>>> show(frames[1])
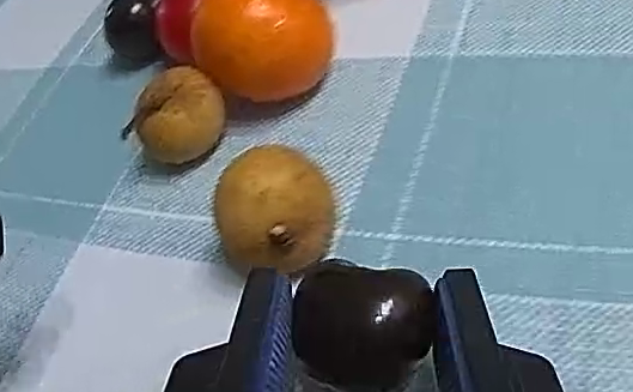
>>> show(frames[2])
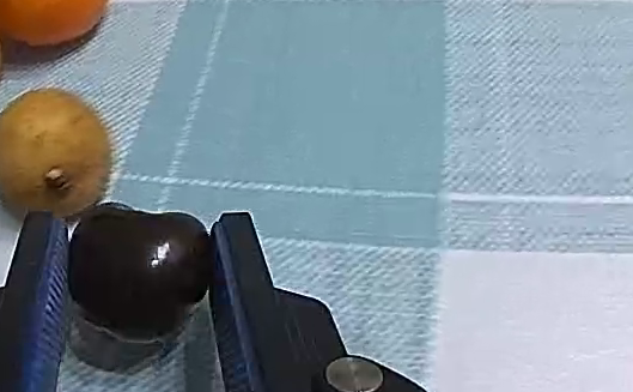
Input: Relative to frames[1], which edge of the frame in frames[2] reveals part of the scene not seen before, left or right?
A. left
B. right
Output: B.
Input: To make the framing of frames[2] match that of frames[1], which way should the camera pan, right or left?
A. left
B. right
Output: A.
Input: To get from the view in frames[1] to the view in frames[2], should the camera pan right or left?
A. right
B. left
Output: A.
